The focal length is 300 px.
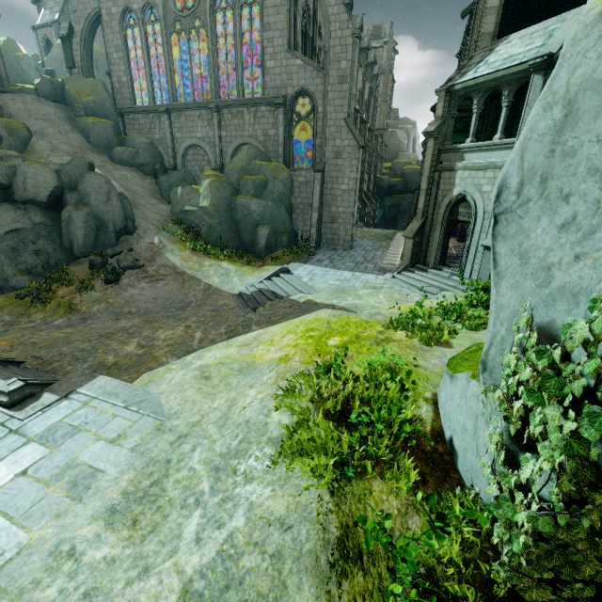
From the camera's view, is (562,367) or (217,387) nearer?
(562,367)

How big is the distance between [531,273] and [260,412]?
16.0ft

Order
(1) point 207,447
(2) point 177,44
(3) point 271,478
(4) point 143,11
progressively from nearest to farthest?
(3) point 271,478, (1) point 207,447, (4) point 143,11, (2) point 177,44

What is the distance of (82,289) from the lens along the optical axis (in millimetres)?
16281

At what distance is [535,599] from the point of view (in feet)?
9.70

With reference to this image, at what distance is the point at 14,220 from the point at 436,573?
22.7 m

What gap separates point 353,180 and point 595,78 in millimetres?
21129

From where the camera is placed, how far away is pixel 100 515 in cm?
471

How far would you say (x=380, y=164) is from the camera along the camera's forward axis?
5353cm

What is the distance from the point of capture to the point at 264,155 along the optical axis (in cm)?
2325

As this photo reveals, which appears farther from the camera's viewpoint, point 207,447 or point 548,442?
point 207,447

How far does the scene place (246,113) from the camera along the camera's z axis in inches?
920

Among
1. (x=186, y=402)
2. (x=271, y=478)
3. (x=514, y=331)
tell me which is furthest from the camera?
(x=186, y=402)

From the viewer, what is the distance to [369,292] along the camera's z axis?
14.9m

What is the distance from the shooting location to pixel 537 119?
3049mm

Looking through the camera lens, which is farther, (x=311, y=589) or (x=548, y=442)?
(x=311, y=589)

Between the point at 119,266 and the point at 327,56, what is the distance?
760 inches

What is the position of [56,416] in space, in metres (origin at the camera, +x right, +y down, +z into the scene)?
(-5.40, 2.55, 6.66)

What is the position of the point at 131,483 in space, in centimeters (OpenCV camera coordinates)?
(-294, 317, 521)

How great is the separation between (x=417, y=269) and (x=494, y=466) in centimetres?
1476

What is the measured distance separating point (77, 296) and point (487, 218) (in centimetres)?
2062

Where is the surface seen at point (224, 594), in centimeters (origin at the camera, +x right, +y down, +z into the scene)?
(-94, 360, 369)

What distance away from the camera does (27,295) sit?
15414mm
